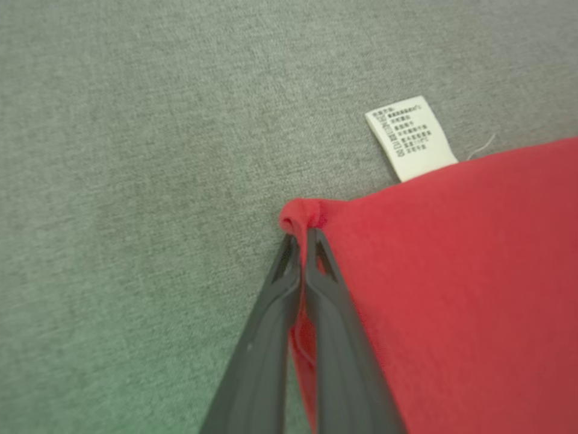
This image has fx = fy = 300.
- the point at [173, 38] depth from viewpoint: 114 mm
- dist the point at [478, 196] to the point at [220, 338]: 106 mm
- the point at [70, 349] depth from viewpoint: 86 mm
